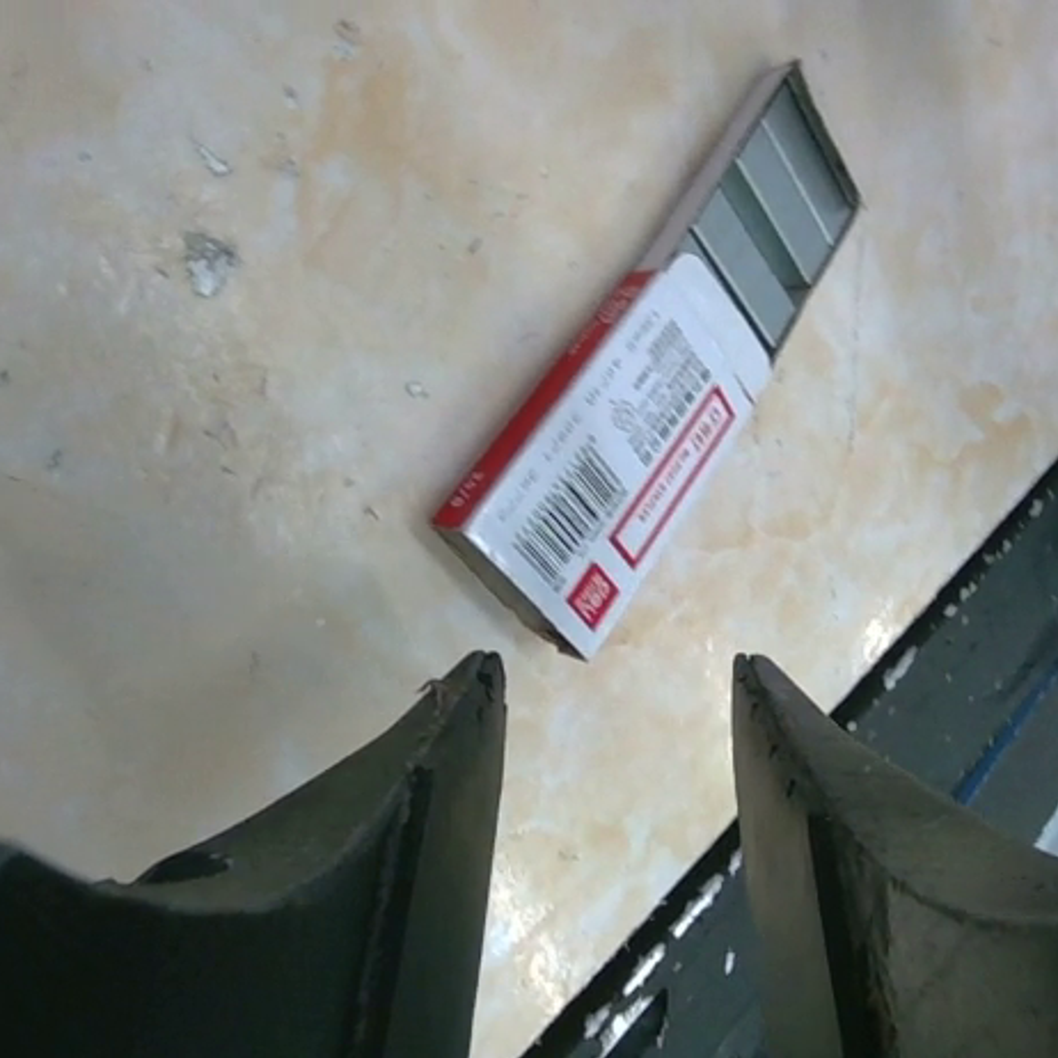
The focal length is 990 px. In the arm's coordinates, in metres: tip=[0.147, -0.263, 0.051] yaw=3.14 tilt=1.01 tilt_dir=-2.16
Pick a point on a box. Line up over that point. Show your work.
Box: pixel (562, 514)
Spot straight below the gripper: (455, 638)
Offset right in the image ≈ 0.015 m
Offset up in the image ≈ 0.023 m
Image right, in the arm's axes = (cos(yaw), sin(yaw)) = (cos(3.14), sin(3.14)) = (-1.000, 0.002)
Image up, in the arm's axes = (-sin(yaw), cos(yaw)) = (-0.002, -1.000)
Move = offset right × image right + offset up × image up = 0.015 × (-1.000, 0.002) + 0.023 × (-0.002, -1.000) = (-0.015, -0.023) m
New position = tip + move = (0.147, -0.263) + (-0.015, -0.023) = (0.132, -0.286) m
Length of the move = √((-0.015)² + (-0.023)²) = 0.027 m
Lined up already (within 0.02 m)? 0.027 ≥ 0.02, so no
